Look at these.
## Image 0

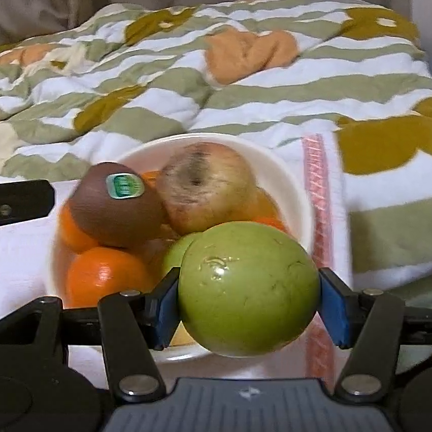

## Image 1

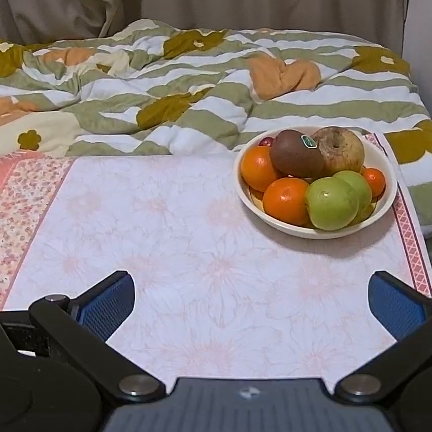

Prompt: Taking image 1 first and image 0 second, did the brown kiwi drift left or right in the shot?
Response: Left

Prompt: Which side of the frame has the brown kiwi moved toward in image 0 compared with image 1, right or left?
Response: Left

